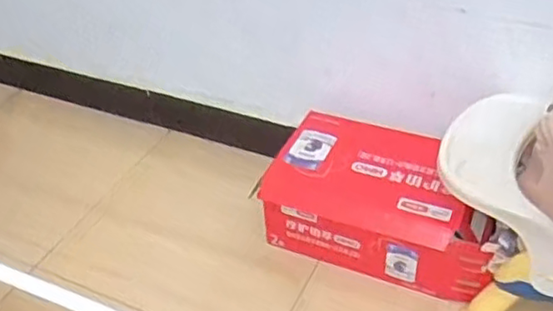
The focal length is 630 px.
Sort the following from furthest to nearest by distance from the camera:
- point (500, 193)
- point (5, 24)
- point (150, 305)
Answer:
point (5, 24) → point (150, 305) → point (500, 193)

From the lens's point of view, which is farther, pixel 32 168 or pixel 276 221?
pixel 32 168

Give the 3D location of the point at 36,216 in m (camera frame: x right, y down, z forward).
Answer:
(-0.601, 0.152, 1.559)

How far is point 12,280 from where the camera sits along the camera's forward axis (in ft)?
2.026

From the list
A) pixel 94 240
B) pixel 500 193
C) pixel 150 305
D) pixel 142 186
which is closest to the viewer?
pixel 500 193

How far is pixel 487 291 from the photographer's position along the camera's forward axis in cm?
118.6

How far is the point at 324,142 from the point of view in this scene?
140.6cm

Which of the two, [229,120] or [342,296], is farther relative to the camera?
[229,120]

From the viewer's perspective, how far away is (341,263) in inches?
53.82

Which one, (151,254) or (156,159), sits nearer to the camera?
(151,254)

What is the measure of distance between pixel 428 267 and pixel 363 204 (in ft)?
0.568

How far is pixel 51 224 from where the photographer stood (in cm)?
156.0

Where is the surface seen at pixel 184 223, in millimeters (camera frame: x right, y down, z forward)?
(-218, 161, 1487)

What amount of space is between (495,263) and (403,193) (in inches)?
8.71

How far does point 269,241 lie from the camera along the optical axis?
142.7 centimetres

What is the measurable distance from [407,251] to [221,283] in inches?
15.79

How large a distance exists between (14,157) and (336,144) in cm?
97.3

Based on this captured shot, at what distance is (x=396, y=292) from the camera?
1.309m

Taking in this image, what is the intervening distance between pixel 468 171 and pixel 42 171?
1.169m

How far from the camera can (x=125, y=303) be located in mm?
1316

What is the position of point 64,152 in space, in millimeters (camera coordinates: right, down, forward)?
(-612, -7, 1801)

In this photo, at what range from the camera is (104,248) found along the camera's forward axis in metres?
1.432

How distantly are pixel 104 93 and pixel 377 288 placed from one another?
0.982 metres
